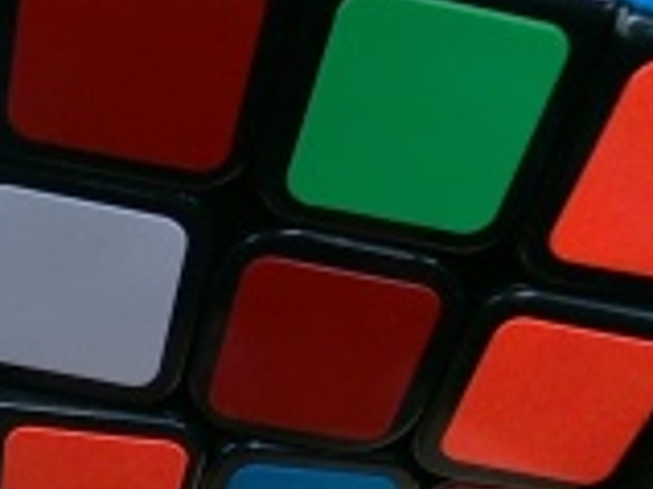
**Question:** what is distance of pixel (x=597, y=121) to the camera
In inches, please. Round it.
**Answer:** 3 inches

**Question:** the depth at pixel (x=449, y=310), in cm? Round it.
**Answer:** 8 centimetres

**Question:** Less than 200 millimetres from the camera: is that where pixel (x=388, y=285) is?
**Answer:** yes

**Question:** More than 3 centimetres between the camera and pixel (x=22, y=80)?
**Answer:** yes

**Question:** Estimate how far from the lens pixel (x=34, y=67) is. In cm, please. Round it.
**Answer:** 7 centimetres

